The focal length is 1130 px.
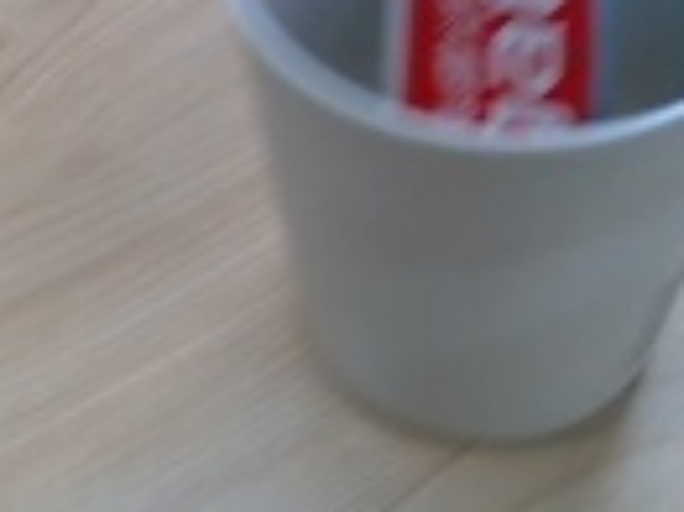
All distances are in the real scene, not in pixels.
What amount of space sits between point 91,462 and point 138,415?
0.041 feet

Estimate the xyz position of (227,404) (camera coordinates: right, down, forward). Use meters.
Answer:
(-0.022, 0.028, 0.218)

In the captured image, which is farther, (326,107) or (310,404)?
(310,404)

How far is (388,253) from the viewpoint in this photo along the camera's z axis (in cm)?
16.5

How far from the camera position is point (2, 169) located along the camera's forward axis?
0.818 ft

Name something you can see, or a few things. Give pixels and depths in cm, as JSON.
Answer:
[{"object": "white cup", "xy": [524, 154], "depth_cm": 13.8}]

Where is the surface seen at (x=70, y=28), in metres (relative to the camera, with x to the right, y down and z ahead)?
(-0.068, -0.056, 0.272)

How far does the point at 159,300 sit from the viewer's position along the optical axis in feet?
0.76

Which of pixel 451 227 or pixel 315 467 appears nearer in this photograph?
pixel 451 227

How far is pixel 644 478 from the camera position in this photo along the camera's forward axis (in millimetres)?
209

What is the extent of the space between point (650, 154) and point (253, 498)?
4.04 inches

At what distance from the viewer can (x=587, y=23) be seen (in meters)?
0.15

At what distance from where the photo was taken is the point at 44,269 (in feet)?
0.77

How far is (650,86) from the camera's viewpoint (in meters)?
0.20

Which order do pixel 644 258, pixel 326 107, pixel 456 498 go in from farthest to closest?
pixel 456 498
pixel 644 258
pixel 326 107

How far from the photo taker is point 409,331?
0.18 metres

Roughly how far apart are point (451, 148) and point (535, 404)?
0.247 ft
